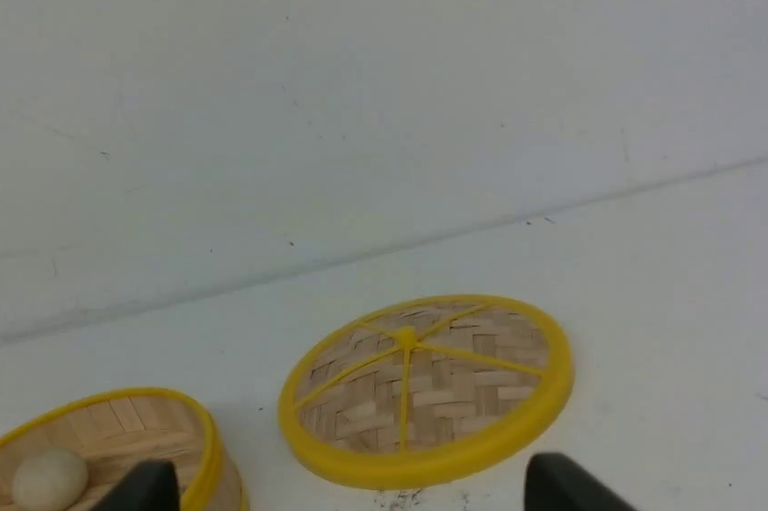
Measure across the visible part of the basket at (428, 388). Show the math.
Physical size ≈ 21.0 cm
Opposite edges: (281, 428), (569, 356)
Apparent size = √((569 - 281)² + (428 - 356)²) = 297 px
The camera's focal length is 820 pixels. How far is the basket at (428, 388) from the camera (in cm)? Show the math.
Depth = focal length · physical size / apparent size = 820 · 21.0 / 297 = 58.0 cm
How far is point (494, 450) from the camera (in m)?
0.515
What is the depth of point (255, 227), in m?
0.854
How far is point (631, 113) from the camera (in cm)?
75.5
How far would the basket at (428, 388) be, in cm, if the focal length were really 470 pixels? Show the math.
Depth = focal length · physical size / apparent size = 470 · 21.0 / 297 = 33.2 cm
